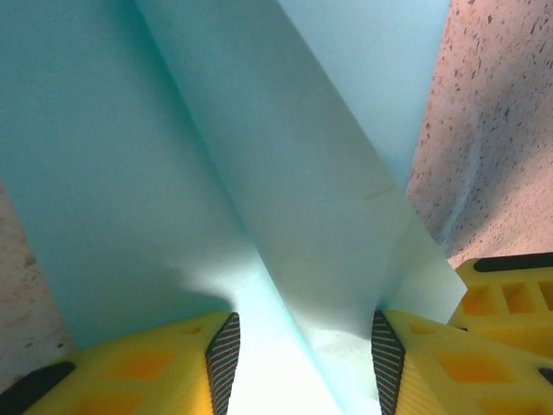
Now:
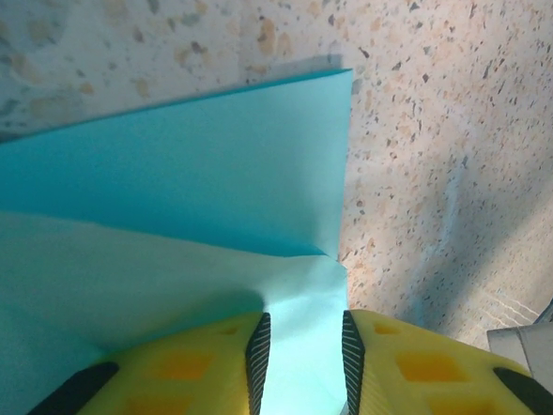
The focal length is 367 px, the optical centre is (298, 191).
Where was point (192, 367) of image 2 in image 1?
on the gripper
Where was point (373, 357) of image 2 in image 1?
on the gripper
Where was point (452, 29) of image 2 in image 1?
out of view
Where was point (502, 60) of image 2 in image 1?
[547, 20]
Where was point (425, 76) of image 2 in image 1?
[490, 17]
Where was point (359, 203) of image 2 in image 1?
[427, 125]
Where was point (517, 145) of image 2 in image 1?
[547, 111]
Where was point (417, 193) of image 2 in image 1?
[468, 132]
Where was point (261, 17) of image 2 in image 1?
out of view
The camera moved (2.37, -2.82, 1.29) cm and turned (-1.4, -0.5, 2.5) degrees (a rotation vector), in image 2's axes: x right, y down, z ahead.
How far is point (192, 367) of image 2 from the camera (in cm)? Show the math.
Match in image 1: it moves with the camera, so can't triangulate
Estimated depth ≈ 6.2 cm
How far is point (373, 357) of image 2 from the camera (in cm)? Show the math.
Match in image 1: it moves with the camera, so can't triangulate
Estimated depth ≈ 6.4 cm
